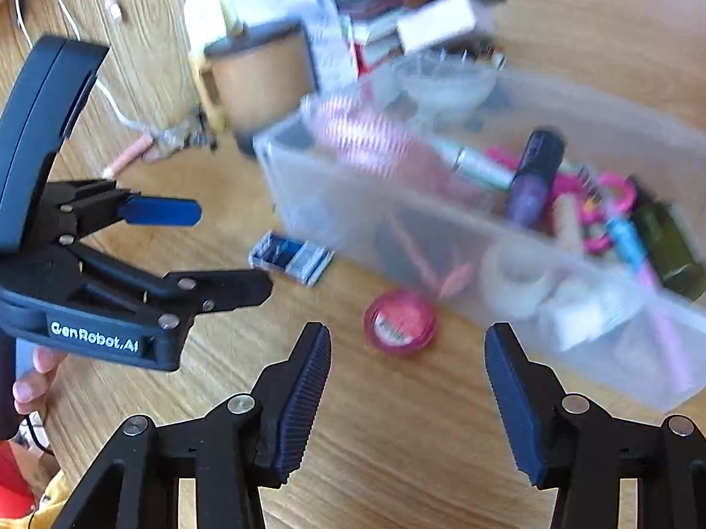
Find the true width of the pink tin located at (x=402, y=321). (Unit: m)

It measures about 0.038 m.

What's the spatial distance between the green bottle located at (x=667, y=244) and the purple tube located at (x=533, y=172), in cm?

Estimated: 9.1 cm.

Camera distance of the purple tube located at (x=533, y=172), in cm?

Estimated at 21.4 cm.

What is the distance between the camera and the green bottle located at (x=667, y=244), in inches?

The green bottle located at (x=667, y=244) sits about 6.2 in away.

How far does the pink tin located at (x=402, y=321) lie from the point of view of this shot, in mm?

It's 181 mm away.

